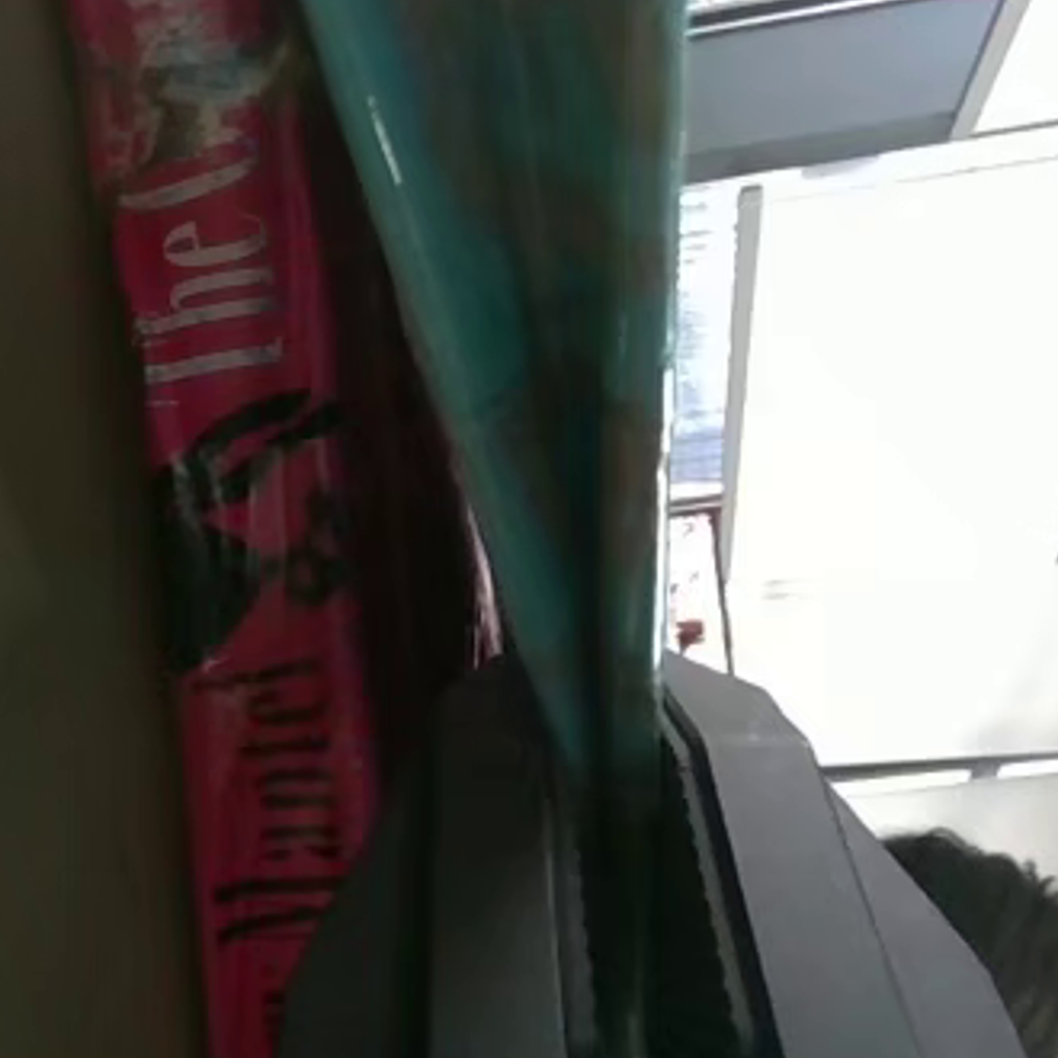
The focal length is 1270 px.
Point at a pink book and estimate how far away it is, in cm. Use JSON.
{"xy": [238, 463], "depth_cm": 9.9}
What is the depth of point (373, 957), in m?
0.066
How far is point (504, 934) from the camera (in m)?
0.066
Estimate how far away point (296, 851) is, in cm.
10.1
